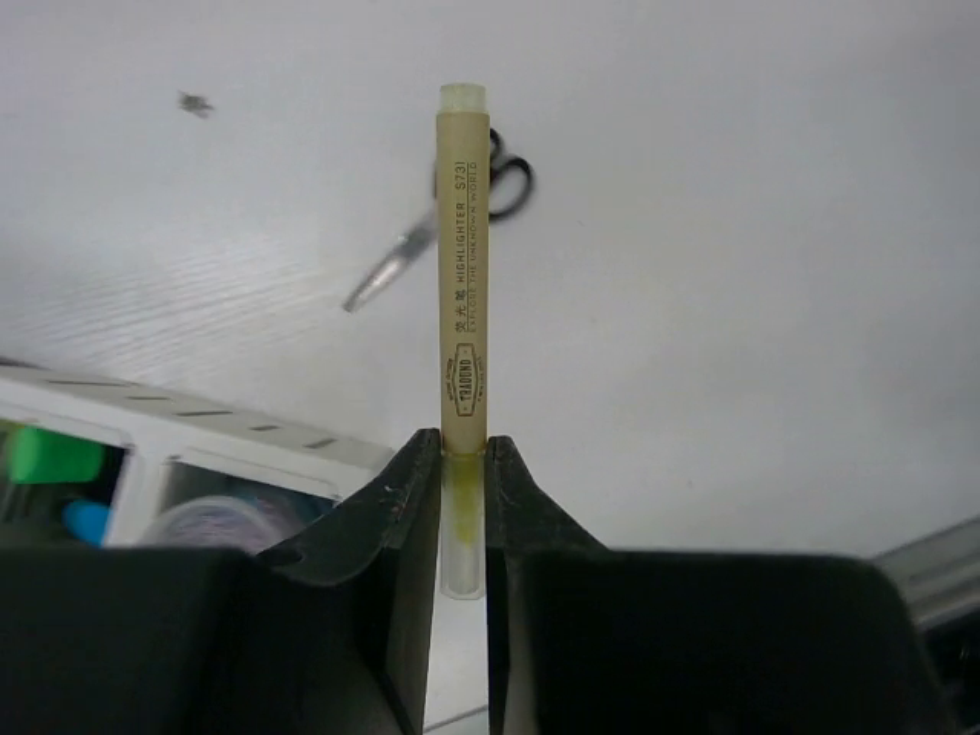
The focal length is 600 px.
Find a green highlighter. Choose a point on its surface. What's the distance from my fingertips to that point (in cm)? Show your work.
Where the fingertips would meet: pixel (462, 445), depth ≈ 14.9 cm
Green highlighter: pixel (42, 458), depth ≈ 25.6 cm
Ahead = object depth - fingertip depth = 25.6 - 14.9 = 10.7 cm
Right of the fingertips ≈ -18.6 cm
Down from the fingertips ≈ 1.8 cm
Straight-line distance = sqrt(ahead^2 + right^2 + down^2) = sqrt(10.7^2 + (-18.6)^2 + 1.8^2) = 21.5 cm
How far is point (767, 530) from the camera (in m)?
0.417
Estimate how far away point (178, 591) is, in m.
0.032
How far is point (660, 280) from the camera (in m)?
0.419
